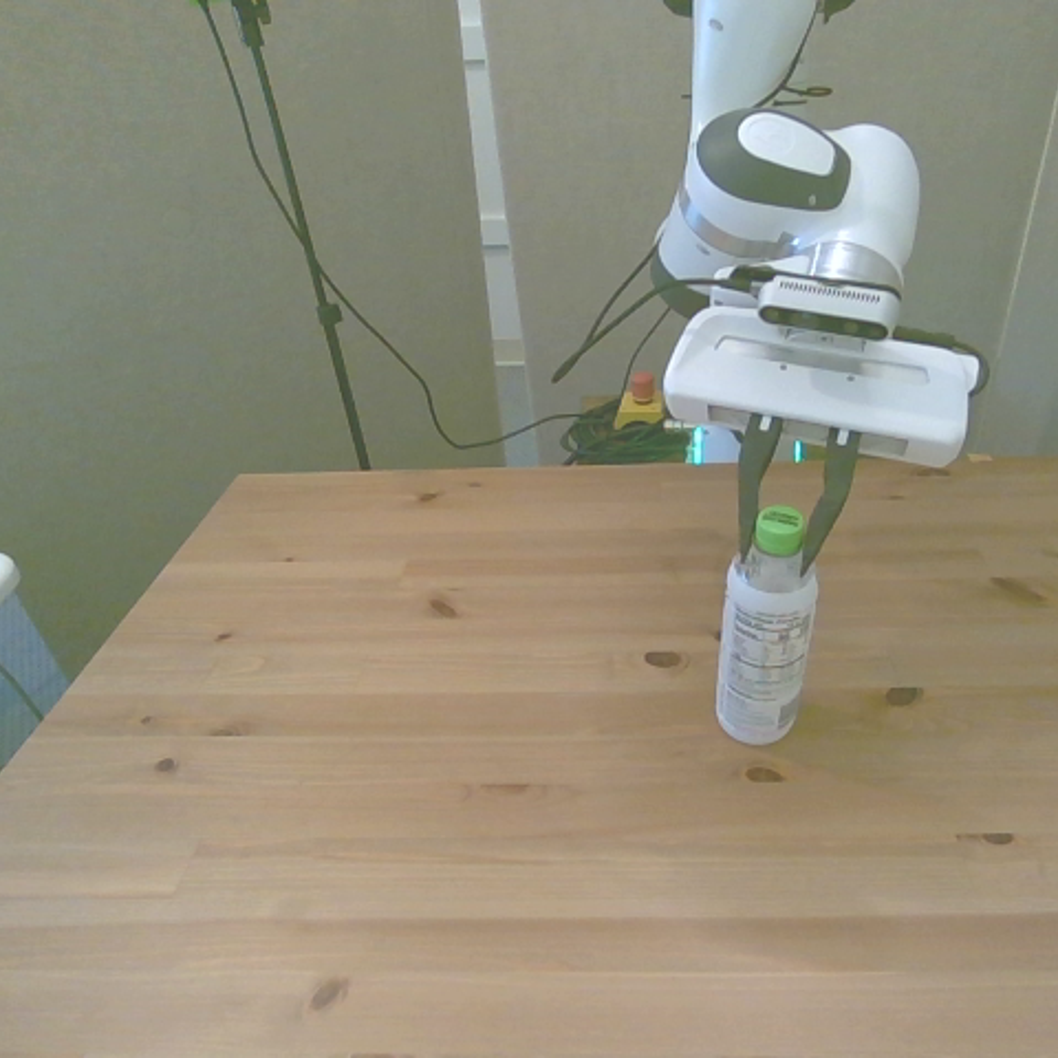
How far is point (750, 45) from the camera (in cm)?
70.9
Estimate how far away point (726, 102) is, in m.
0.74
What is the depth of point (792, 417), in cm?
57.1
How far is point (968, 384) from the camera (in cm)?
56.0
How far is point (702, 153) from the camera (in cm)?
59.8
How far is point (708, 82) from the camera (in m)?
0.73
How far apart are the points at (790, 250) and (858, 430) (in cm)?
15.0
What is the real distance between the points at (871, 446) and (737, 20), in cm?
37.9
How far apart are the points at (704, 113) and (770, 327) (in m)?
0.27
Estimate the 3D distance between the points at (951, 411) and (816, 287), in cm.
12.1
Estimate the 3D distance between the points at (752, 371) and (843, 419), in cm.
7.0
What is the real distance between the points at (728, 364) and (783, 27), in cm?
31.9
